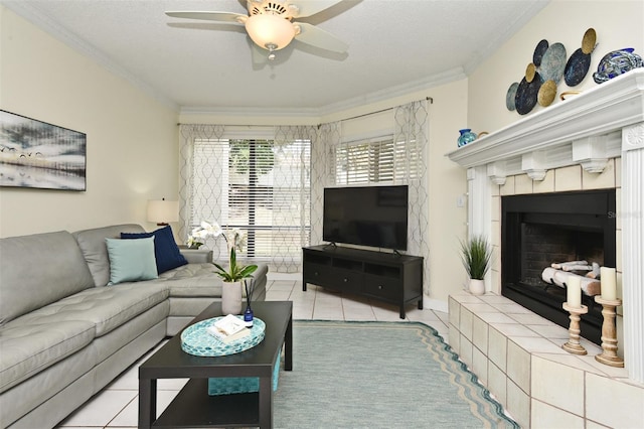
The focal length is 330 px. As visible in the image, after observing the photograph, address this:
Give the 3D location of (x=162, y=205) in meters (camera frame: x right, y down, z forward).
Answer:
(-1.92, -0.10, 3.94)

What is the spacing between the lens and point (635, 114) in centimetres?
129

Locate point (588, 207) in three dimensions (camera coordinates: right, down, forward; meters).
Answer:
(1.45, -0.04, 1.79)

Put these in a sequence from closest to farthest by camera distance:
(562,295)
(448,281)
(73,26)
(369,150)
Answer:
(562,295) → (73,26) → (448,281) → (369,150)

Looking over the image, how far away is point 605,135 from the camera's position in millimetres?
1605

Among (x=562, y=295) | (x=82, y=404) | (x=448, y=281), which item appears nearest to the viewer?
(x=82, y=404)

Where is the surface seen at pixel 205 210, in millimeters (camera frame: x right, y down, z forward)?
(-1755, -53, 4945)

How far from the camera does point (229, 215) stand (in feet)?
16.4

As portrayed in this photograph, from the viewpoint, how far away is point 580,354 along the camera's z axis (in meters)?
1.58

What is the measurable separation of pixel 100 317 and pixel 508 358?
2.31 metres

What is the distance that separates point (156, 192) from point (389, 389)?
12.4ft

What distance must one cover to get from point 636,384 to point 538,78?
6.24ft

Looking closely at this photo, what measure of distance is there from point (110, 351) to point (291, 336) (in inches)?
43.3

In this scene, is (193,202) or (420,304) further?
(193,202)

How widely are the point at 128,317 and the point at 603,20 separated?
3290 mm

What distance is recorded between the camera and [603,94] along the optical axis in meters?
1.34

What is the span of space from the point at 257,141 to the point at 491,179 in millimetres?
3398

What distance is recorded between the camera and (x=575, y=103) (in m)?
1.48

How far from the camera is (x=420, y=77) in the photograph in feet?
12.1

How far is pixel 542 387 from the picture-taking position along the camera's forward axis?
5.09ft

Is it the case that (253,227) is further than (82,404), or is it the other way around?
(253,227)

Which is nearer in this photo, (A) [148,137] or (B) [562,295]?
(B) [562,295]

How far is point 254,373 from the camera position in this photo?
1386 millimetres
